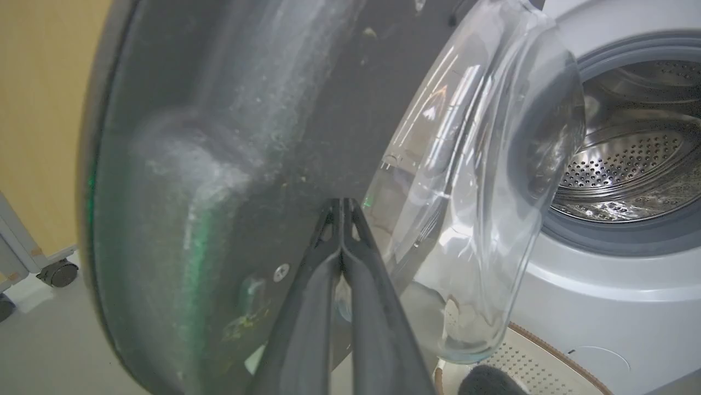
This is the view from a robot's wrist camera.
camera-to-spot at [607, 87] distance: 35.4 centimeters
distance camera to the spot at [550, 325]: 53.1 centimeters
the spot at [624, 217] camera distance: 41.6 centimeters
